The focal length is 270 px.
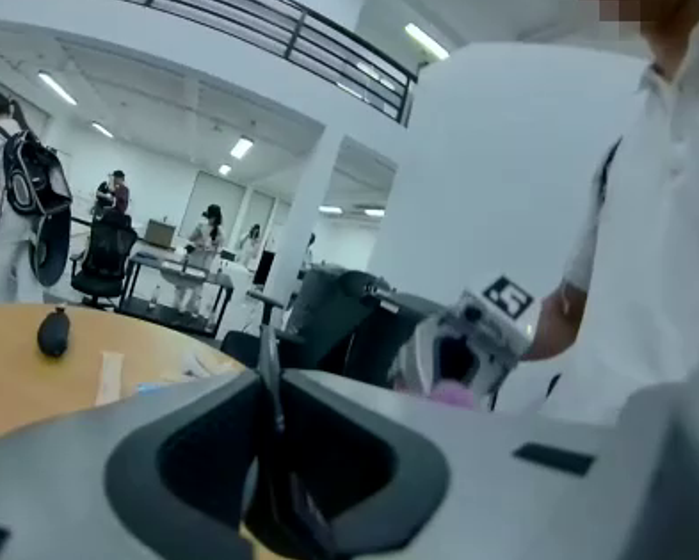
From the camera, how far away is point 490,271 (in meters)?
1.919

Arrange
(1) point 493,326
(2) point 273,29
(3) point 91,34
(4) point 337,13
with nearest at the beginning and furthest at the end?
(1) point 493,326, (3) point 91,34, (2) point 273,29, (4) point 337,13

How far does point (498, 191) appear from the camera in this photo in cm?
192.6

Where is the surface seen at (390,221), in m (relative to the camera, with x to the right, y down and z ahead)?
(0.440, -0.603, 2.836)

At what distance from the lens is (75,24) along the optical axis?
0.828 meters

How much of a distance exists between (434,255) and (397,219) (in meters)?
0.627

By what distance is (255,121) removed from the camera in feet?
9.621

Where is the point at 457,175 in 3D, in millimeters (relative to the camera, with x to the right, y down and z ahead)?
(965, -862, 2237)

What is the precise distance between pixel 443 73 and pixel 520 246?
2.073 meters

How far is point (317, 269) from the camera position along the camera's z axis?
2.147 meters

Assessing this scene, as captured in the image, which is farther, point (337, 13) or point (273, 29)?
point (337, 13)

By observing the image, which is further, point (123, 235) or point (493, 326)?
point (123, 235)

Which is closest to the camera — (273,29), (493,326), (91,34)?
(493,326)

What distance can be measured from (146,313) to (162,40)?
2508mm

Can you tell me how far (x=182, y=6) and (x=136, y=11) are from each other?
50.7 cm

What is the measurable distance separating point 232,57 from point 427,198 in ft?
7.207

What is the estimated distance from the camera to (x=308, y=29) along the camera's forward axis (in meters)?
2.101

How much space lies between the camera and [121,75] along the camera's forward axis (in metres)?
1.895

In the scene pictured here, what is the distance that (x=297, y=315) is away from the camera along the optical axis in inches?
87.09

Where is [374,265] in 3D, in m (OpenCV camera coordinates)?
(0.264, -0.147, 2.903)

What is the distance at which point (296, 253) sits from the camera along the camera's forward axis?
255.8cm

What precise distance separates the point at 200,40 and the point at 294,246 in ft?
6.972

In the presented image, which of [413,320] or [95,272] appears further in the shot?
[95,272]
